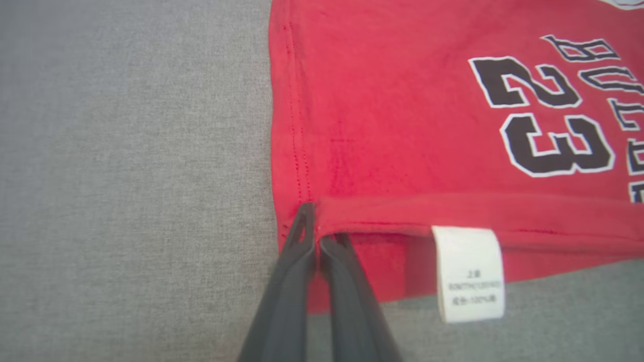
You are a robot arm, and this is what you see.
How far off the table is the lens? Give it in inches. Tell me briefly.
The camera is at 4.8 in.
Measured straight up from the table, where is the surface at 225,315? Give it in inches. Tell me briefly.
It's 0.0 in up.
